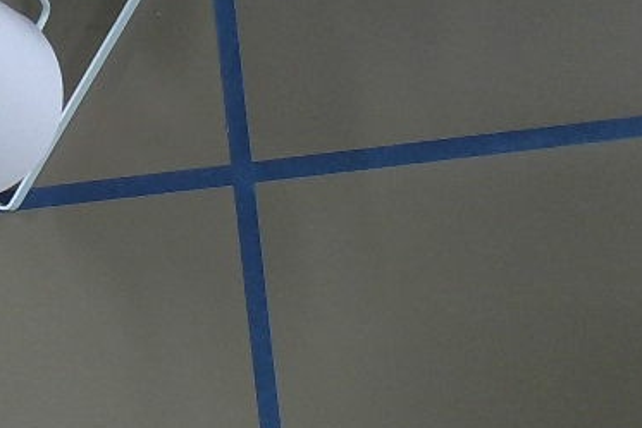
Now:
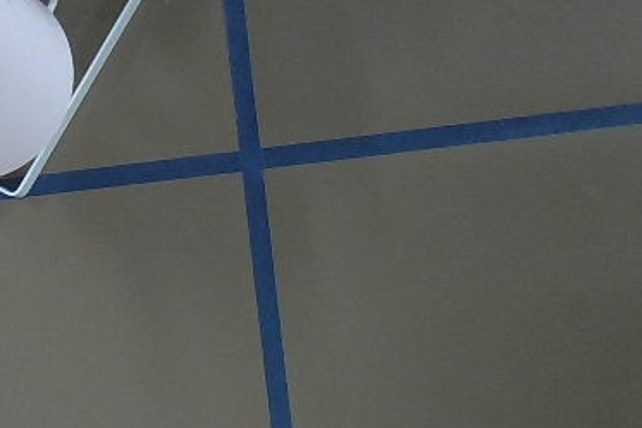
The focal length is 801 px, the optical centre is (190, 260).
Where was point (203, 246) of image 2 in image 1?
[195, 260]
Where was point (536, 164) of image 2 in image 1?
[526, 178]
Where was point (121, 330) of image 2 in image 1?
[112, 343]
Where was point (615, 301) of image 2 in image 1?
[604, 315]
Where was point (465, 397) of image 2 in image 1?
[455, 410]
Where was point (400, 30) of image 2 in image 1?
[391, 43]
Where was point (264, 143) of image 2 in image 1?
[255, 157]
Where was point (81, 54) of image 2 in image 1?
[72, 68]
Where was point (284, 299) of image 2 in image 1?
[275, 313]
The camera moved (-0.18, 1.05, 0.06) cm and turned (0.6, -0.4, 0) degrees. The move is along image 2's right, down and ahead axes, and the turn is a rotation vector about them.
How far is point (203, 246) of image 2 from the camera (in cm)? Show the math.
In image 1: (195, 260)
Lens distortion: small
Without the rotation = (195, 260) rotated by (-0.6, 0.4, 0) degrees = (201, 268)
Shift in y = 268 - 246 = 22 px
Pixels from centre = 268 - 260 = 8 px
Depth = (focal length * move down - pixels from centre * move ahead) / shift = (801 * 1.05 - 8 * 0.06) / 22 = (841.05 - 0.48) / 22 = 840.57 / 22 = 38.2 cm
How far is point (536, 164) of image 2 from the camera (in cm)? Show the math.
In image 1: (526, 178)
Lens distortion: small
Without the rotation = (526, 178) rotated by (-0.6, 0.4, 0) degrees = (532, 186)
Shift in y = 186 - 164 = 22 px
Pixels from centre = 186 - 260 = -74 px
Depth = (focal length * move down - pixels from centre * move ahead) / shift = (801 * 1.05 - (-74) * 0.06) / 22 = (841.05 - (-4.44)) / 22 = 845.49 / 22 = 38.4 cm
